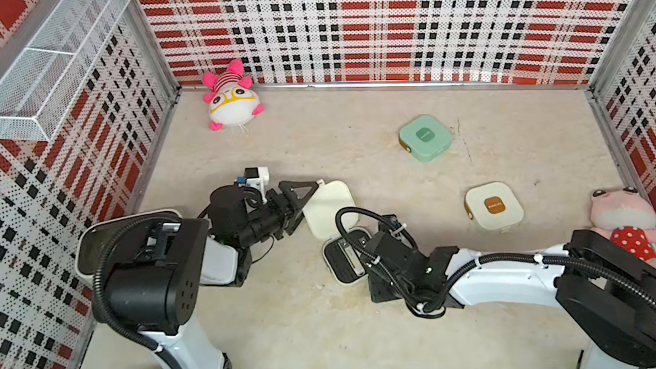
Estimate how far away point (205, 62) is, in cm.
122.2
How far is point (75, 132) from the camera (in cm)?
87.6
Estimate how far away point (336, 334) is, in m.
0.832
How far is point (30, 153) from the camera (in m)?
0.757
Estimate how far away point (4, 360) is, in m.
0.700
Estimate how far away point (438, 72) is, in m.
1.271
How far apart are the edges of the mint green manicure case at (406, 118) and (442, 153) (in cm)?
12.9
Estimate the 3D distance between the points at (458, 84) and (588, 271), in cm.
82.8
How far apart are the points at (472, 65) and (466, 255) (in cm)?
74.4
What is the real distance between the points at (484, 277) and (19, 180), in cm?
74.4
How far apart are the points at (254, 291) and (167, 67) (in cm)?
66.6
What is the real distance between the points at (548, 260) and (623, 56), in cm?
83.9
